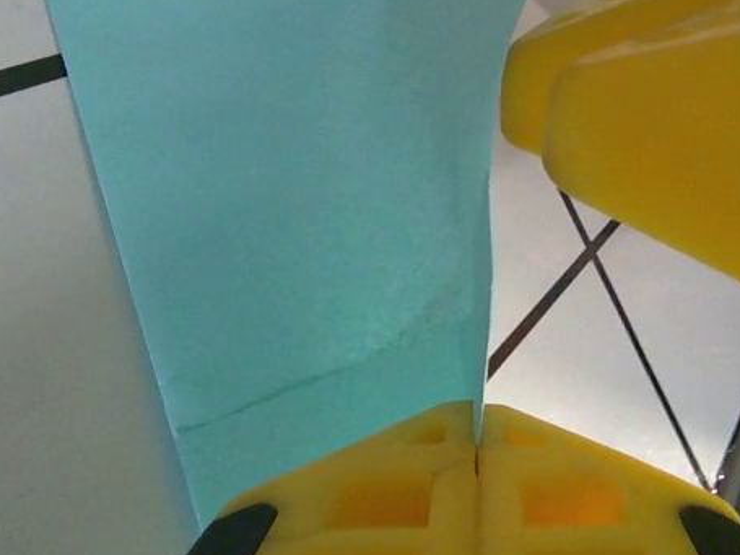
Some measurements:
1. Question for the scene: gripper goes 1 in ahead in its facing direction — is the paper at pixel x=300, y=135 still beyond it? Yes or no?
yes
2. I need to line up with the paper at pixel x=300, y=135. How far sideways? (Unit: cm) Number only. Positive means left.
+3.6
